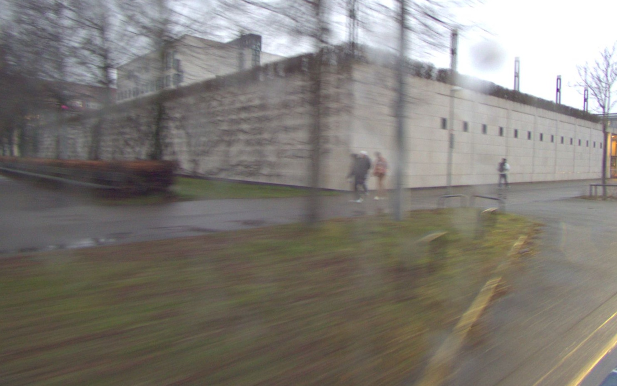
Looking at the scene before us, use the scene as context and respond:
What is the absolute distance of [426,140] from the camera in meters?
21.2

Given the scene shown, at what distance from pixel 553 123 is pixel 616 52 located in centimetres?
1517

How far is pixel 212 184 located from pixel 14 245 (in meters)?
15.9

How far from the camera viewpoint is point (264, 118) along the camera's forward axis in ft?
72.5

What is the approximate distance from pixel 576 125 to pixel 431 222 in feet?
117

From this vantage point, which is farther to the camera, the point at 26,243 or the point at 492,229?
the point at 492,229

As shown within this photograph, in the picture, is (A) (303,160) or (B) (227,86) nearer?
(A) (303,160)

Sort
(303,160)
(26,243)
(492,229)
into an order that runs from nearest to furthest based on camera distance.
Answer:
(26,243) < (492,229) < (303,160)

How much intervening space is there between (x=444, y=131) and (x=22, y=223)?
1976 centimetres

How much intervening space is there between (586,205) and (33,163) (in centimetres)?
2785

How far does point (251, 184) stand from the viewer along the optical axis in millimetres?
21708

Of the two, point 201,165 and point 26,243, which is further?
point 201,165

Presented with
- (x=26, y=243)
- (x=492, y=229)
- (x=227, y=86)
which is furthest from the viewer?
(x=227, y=86)

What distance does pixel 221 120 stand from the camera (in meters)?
25.4

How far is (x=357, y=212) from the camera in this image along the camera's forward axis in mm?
11181

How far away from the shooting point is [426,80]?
20861 millimetres

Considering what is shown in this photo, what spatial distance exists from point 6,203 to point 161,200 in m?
3.76

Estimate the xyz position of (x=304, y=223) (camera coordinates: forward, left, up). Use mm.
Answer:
(7489, 80, -531)

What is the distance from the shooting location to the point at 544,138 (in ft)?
105

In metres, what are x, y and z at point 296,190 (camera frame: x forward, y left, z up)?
(18.34, 0.52, 0.14)

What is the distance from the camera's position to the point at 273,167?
70.9 feet

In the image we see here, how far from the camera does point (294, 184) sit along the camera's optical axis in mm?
20399

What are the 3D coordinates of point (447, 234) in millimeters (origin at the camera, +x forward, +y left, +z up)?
(7554, -2489, -711)
